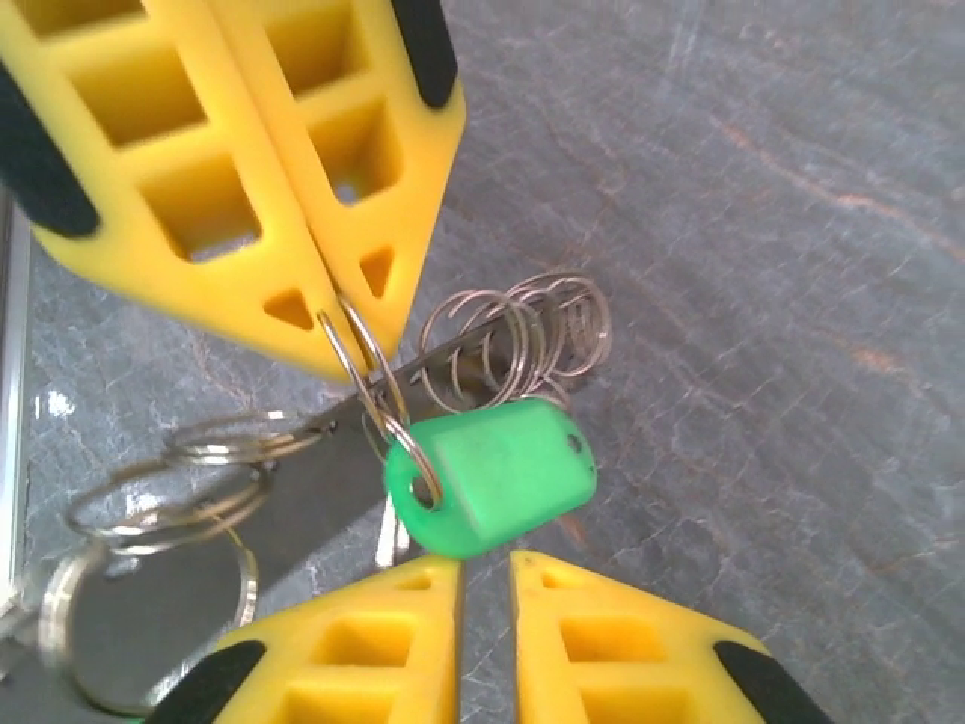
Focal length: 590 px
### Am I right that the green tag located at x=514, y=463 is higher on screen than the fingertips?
Yes.

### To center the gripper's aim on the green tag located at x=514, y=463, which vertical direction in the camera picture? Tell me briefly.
Go up.

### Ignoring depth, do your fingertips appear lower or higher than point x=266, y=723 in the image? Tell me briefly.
In the image, the fingertips appear higher than point x=266, y=723.

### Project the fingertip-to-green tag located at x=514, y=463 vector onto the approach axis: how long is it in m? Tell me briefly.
Around 0.013 m to go.

